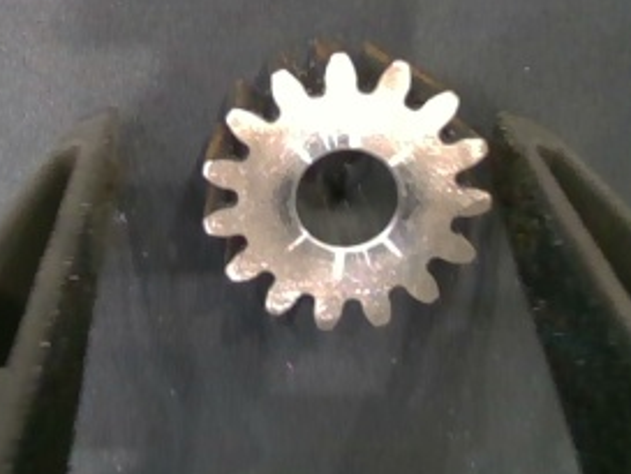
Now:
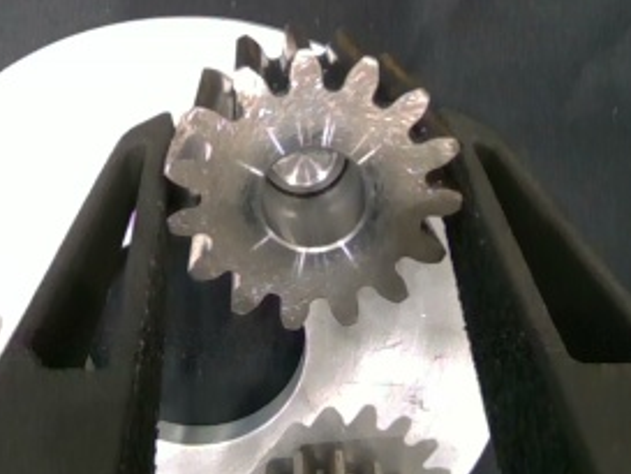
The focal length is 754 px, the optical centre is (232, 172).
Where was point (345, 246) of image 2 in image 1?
moved
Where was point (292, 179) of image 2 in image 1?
moved
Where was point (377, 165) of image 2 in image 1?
moved
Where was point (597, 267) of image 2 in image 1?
on the gripper
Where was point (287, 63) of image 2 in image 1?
on the gripper
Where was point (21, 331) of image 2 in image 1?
on the gripper
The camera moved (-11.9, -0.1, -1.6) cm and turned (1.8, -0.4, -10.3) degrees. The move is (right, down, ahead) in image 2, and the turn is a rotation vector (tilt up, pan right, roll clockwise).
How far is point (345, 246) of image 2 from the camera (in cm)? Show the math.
In image 1: it moved, so can't triangulate
Depth ≈ 10.9 cm
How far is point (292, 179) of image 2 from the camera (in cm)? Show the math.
In image 1: it moved, so can't triangulate
Depth ≈ 11.3 cm
